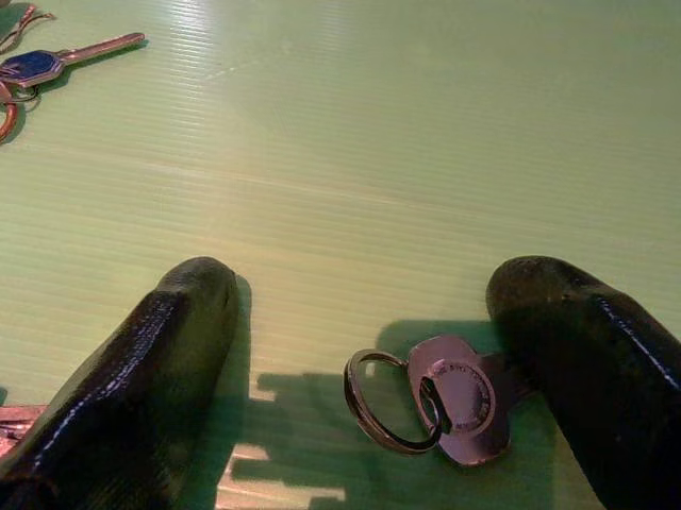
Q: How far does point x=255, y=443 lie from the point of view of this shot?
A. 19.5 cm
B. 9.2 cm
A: B
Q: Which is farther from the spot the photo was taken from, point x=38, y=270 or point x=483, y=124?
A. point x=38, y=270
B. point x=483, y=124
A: B
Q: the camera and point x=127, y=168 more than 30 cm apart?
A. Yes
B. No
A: B
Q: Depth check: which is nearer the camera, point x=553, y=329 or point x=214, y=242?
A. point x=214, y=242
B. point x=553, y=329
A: B
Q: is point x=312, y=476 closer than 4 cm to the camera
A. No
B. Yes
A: A
